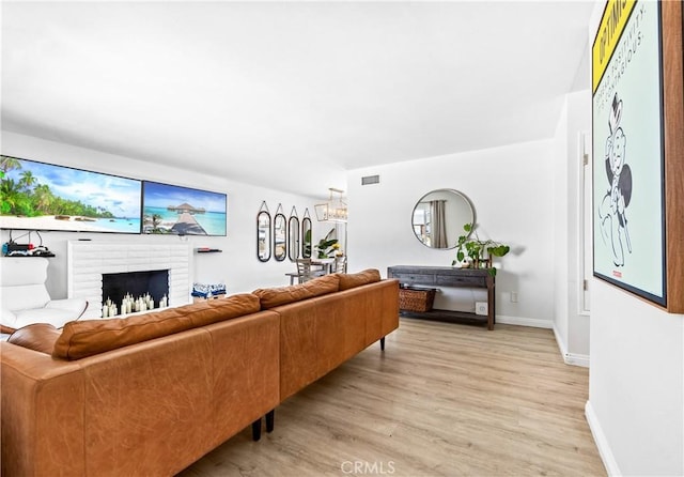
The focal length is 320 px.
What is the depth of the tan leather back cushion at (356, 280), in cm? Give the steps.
Endpoints: (339, 282), (380, 275)
Real size ~ 36.7 cm
Size in the image = sqrt((380 - 339)**2 + (282 - 275)**2) = 42 px
Distance from the camera = focal length * real size / size in the image = 320 * 36.7 / 42 = 279.6 cm
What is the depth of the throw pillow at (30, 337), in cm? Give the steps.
Endpoints: (9, 336), (54, 349)
Real size ~ 18.5 cm
Size in the image = sqrt((54 - 9)**2 + (349 - 336)**2) = 47 px
Distance from the camera = focal length * real size / size in the image = 320 * 18.5 / 47 = 126.0 cm
